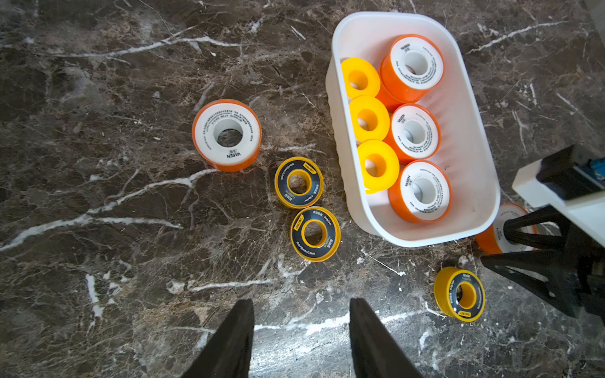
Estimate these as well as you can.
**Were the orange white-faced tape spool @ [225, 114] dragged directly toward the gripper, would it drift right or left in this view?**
Right.

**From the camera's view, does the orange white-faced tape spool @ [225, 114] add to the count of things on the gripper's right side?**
No.

